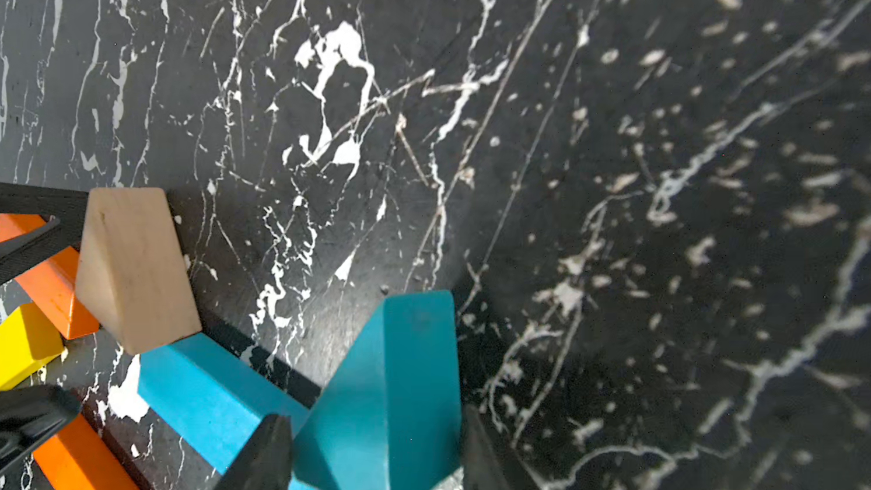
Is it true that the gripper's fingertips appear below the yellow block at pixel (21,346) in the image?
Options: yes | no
yes
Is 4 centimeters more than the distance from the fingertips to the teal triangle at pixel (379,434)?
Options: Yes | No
Yes
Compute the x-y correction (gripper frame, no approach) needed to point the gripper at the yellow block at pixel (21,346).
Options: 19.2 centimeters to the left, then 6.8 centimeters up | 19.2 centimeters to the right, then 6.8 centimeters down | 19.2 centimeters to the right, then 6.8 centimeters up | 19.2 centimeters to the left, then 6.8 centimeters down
19.2 centimeters to the left, then 6.8 centimeters down
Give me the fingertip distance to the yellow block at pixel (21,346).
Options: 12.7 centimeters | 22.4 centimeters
22.4 centimeters
